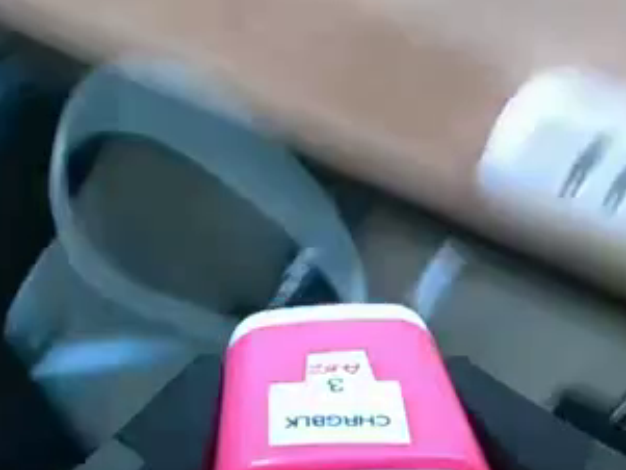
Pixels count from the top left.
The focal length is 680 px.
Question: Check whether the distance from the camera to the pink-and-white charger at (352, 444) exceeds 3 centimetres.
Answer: Yes.

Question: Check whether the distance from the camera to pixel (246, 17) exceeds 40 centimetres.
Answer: No.

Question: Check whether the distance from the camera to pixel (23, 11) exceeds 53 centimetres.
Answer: No.

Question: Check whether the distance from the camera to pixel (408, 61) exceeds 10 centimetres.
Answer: Yes.

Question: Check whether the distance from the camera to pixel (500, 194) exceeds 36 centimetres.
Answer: No.

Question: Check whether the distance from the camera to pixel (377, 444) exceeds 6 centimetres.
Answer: Yes.

